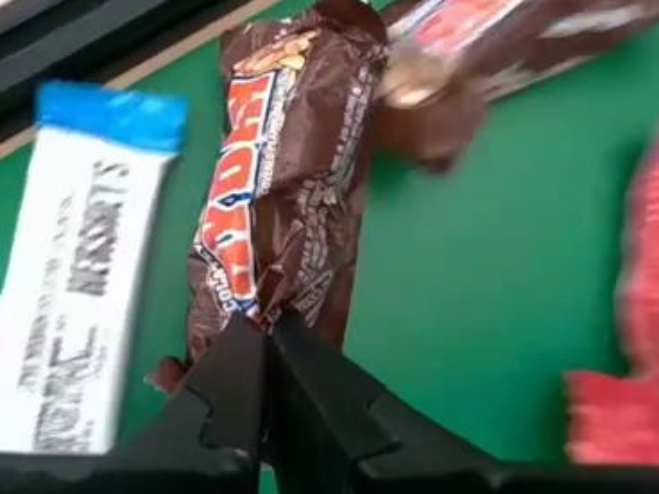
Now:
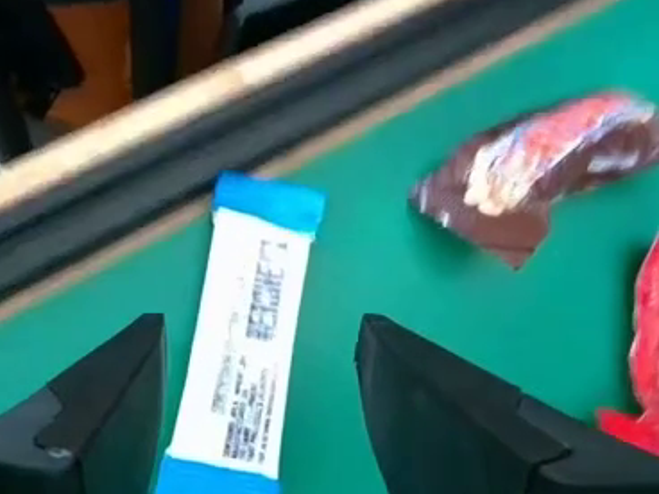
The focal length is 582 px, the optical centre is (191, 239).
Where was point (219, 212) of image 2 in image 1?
[42, 131]
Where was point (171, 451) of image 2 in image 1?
out of view
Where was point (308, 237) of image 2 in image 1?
[161, 155]
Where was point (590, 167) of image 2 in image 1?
[554, 28]
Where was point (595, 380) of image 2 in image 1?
[575, 327]
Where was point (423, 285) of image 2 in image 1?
hidden
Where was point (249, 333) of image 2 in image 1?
[72, 285]
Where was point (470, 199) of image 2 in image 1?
[378, 88]
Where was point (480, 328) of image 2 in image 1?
[409, 265]
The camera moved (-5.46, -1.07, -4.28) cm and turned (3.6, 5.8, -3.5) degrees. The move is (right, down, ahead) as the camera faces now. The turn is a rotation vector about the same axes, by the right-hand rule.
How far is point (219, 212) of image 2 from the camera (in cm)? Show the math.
Match in image 1: (42, 131)
Lens distortion: small
Without the rotation = (42, 131) rotated by (-3.6, -5.8, 3.5) degrees = (-15, 155)
Disparity in x = -15 - 219 = -234 px
Pixels from centre = -15 - 191 = -206 px
Depth = (focal length · move right - pixels from centre · move ahead) / disparity = (582 · (-5.46) - (-206) · (-4.28)) / (-234) = (-3177.72 - 881.68) / (-234) = -4059.4 / (-234) = 17.3 cm
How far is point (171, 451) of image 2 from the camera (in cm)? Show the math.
Match in image 1: out of view, so can't triangulate
Depth by eye ≈ 15.2 cm
